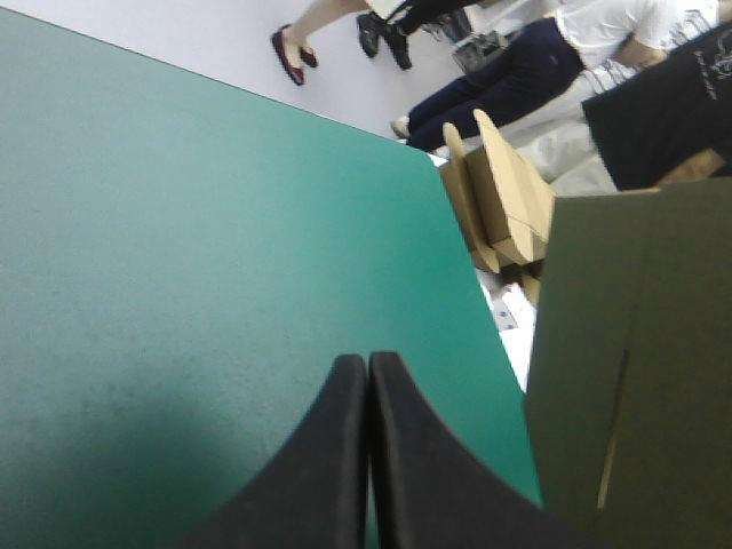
the spot at (416,493) distance from lens (centimetres) ... 6.9
the spot at (333,452) distance from lens (centimetres) ... 8.0
the spot at (381,384) distance from lens (centimetres) ... 10.2
the spot at (501,500) distance from lens (centimetres) ... 6.8
the spot at (426,428) distance from lens (centimetres) ... 8.7
the spot at (428,426) distance from lens (centimetres) ... 8.8
depth reading for the spot at (300,450) (centimetres) ... 8.2
